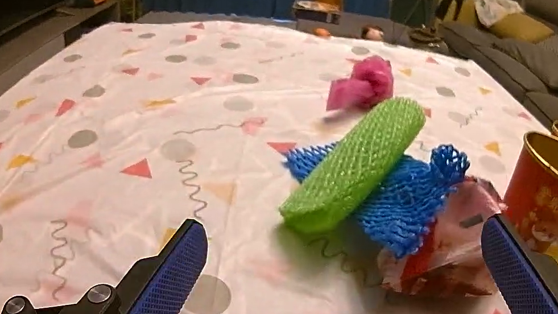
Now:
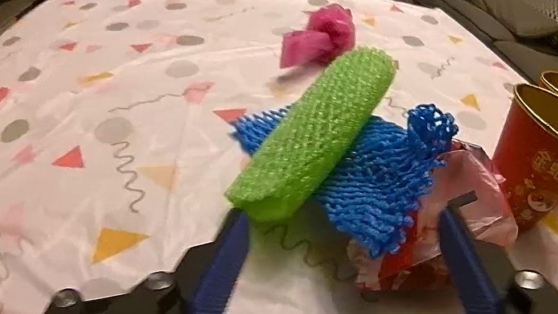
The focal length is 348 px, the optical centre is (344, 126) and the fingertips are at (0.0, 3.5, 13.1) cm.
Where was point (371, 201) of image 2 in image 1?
[398, 218]
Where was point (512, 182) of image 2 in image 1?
[520, 214]
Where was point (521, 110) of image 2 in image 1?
[528, 153]
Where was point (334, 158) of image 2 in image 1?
[372, 185]
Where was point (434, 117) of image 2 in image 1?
[452, 155]
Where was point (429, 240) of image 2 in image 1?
[443, 251]
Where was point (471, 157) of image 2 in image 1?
[479, 188]
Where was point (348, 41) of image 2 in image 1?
[387, 90]
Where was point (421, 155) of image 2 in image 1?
[439, 183]
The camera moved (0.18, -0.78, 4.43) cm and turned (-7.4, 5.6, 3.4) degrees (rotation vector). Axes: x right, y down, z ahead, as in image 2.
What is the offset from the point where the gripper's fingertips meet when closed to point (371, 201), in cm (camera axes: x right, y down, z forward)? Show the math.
Same point in image 1: (398, 218)
Lens distortion: too large to triangulate
Depth by eye: about 14.6 cm
Right of the camera = (x - centre x) * depth / focal length = (371 - 344) * 14.6 / 348 = 1.1 cm
Down from the camera = (y - centre y) * depth / focal length = (201 - 126) * 14.6 / 348 = 3.1 cm
Offset = (right, down, depth) - fingertips = (1.1, 3.1, 14.6) - (0.0, 3.5, 13.1) = (1.1, -0.4, 1.5) cm
Is that point where the fingertips would close? no
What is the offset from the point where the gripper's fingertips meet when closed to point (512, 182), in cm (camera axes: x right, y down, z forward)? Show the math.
Same point in image 1: (520, 214)
Lens distortion: too large to triangulate
Depth by eye: about 20.0 cm
Right of the camera: about 10.7 cm
Down from the camera: about 3.5 cm
Offset = (right, down, depth) - fingertips = (10.7, 3.5, 20.0) - (0.0, 3.5, 13.1) = (10.7, 0.0, 6.9) cm
Is that point where the fingertips would close? no
